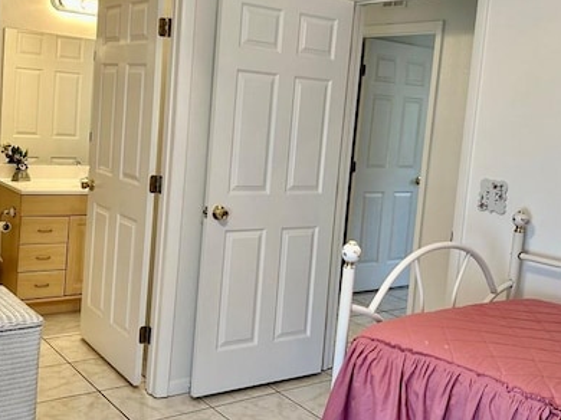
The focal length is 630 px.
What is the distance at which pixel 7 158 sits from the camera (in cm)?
396

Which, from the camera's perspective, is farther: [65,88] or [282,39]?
[65,88]

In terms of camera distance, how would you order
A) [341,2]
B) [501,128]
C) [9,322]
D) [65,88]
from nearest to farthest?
[9,322], [501,128], [341,2], [65,88]

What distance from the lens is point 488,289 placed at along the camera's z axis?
2.67 metres

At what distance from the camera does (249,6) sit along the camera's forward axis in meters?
2.77

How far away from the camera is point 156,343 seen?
9.77ft

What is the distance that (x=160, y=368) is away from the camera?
2.99m

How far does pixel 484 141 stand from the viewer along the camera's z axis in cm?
266

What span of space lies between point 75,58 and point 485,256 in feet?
9.70

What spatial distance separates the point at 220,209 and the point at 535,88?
1.42 meters

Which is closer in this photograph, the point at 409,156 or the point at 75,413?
the point at 75,413

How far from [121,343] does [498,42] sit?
2.26 m

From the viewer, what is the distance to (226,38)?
8.97 feet

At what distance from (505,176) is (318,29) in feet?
3.67

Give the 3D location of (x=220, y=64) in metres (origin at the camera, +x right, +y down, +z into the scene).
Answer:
(-0.27, -0.65, 2.75)

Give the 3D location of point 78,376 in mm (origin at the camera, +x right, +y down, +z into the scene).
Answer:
(-1012, 828, 3160)

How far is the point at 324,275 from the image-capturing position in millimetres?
3333

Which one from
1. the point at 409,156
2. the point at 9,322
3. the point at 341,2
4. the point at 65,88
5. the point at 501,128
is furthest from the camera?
the point at 409,156

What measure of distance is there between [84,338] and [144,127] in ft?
4.56

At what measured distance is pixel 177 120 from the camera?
279 cm

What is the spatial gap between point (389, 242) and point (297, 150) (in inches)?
86.9

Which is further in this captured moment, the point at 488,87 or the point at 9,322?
the point at 488,87

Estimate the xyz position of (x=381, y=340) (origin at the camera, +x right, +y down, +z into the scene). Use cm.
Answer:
(28, 36, 177)
